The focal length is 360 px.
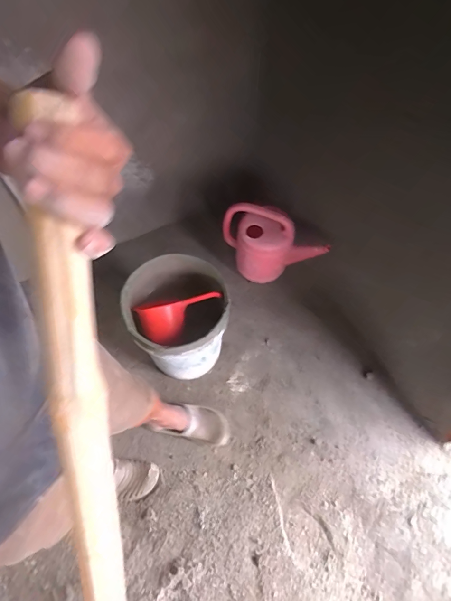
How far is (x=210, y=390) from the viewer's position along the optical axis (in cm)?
129.0

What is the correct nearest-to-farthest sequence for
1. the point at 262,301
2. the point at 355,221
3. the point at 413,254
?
the point at 413,254 → the point at 355,221 → the point at 262,301

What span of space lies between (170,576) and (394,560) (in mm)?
656

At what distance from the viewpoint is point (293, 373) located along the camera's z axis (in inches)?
52.36

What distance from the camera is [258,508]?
42.69 inches

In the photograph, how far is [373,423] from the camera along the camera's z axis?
1.247 metres

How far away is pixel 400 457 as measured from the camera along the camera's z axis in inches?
46.75

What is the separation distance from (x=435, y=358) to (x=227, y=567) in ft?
2.602

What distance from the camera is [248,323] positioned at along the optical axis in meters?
1.419

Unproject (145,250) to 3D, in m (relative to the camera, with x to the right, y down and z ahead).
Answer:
(-0.327, -0.203, 1.479)

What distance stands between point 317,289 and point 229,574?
894 millimetres

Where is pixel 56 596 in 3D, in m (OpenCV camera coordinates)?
(-0.423, 0.741, 0.908)

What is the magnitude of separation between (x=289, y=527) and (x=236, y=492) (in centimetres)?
18.3

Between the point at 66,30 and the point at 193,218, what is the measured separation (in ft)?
2.664

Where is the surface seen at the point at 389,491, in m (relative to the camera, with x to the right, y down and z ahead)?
(0.517, 0.600, 1.140)

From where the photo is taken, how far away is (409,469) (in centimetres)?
117.2

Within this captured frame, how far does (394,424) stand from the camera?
4.047ft

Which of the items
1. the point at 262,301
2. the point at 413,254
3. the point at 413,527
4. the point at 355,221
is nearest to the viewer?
the point at 413,254

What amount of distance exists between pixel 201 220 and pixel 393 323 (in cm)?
82.9

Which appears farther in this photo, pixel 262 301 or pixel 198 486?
pixel 262 301

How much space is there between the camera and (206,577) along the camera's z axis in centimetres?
90.4

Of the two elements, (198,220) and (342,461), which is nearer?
(342,461)

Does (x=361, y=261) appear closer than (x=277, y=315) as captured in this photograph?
Yes
